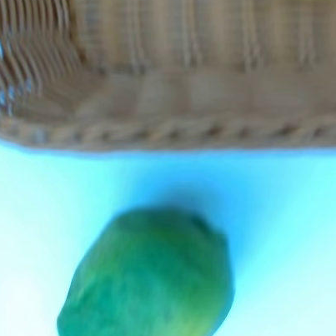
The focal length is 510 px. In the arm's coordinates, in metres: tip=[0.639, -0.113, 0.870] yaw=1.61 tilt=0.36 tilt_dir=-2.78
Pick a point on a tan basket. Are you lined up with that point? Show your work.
Tan basket: pixel (163, 127)
Going straight down, the gripper lands at: (165, 224)
Offset right in the image ≈ 0.001 m
Offset up in the image ≈ 0.042 m
Image right, in the arm's axes = (cos(yaw), sin(yaw)) = (cos(1.61), sin(1.61)) = (-0.039, 0.999)
Image up, in the arm's axes = (-sin(yaw), cos(yaw)) = (-0.999, -0.039)
Move = offset right × image right + offset up × image up = 0.001 × (-0.039, 0.999) + 0.042 × (-0.999, -0.039) = (-0.042, -0.001) m
New position = tip + move = (0.639, -0.113) + (-0.042, -0.001) = (0.597, -0.114) m
Distance to move = √((-0.042)² + (-0.001)²) = 0.042 m
Lined up (within 0.02 m)? 0.042 ≥ 0.02, so no
